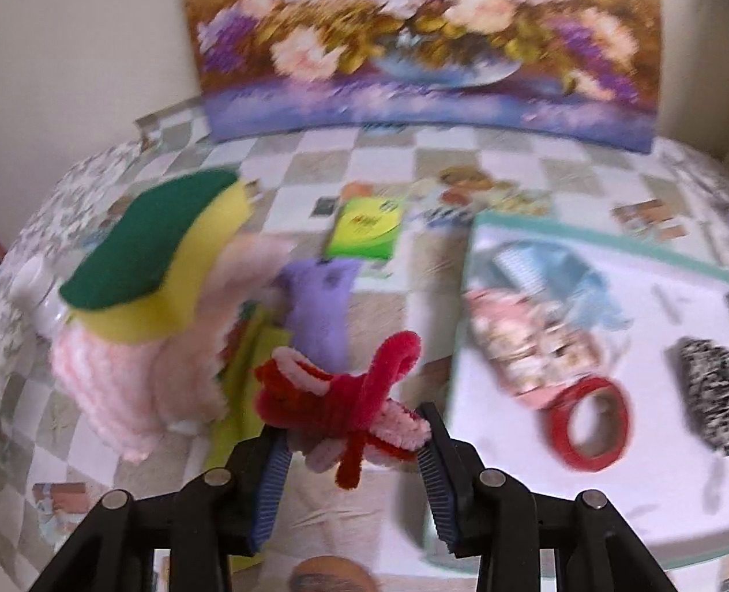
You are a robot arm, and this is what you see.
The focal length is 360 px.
what depth is pixel (508, 230) at
In millimeters, please. Tell me briefly. -> I'd say 252 mm.
Nearer to camera: the red pipe-cleaner toy near (344, 402), or pixel (428, 162)? Tell me briefly. -> the red pipe-cleaner toy near (344, 402)
How far back is pixel (121, 161) relative to pixel (293, 509), as seen by the camera, in millimeters? Tell me briefly. -> It's 304 mm deeper.
Please determine whether pixel (90, 236) is closer to the camera than pixel (608, 121). (yes/no) -> No.
